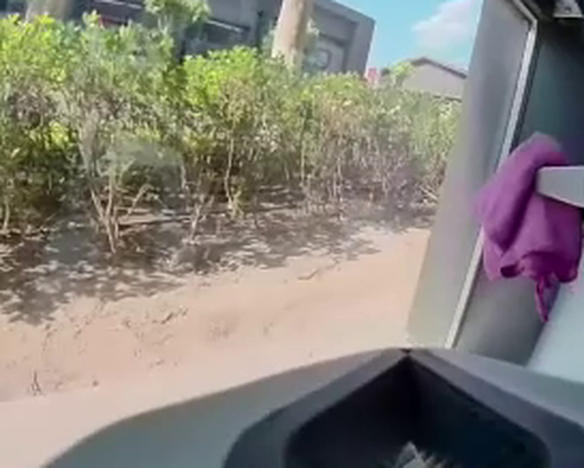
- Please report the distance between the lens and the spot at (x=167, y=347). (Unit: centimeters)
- About 79 cm.
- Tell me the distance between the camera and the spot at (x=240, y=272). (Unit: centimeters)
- The spot at (x=240, y=272) sits about 114 cm away.
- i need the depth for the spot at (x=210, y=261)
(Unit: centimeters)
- I'd say 120 cm.
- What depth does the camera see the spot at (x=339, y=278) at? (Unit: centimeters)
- It's roughly 115 cm from the lens.
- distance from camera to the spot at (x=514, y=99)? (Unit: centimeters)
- The spot at (x=514, y=99) sits about 34 cm away.
